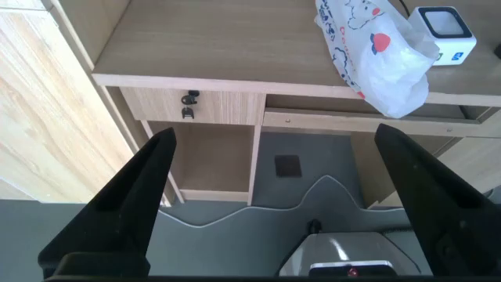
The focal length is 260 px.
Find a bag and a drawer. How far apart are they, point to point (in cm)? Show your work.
Bag: pixel (383, 54), depth ≈ 35.3 cm
Drawer: pixel (225, 108), depth ≈ 51.9 cm
Offset in the image plane ≈ 24.2 cm
Depth offset = 51.9 - 35.3 = 16.6 cm
Total distance = √(offset in the image plane² + depth offset²) = √(24.2² + 16.6²) = 29.3 cm
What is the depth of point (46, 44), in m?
0.392
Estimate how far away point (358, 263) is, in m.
0.778
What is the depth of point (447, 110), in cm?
56.7
